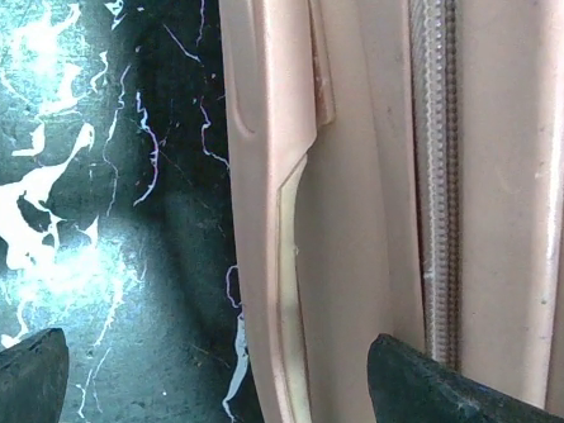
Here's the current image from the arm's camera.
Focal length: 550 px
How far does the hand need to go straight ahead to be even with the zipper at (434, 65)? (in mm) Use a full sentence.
The forward offset of the zipper at (434, 65) from the gripper's fingertips along the approach axis is 19 millimetres.
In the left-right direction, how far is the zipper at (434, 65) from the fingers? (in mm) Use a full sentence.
In the left-right direction, the zipper at (434, 65) is displaced from the claw by 44 millimetres right.
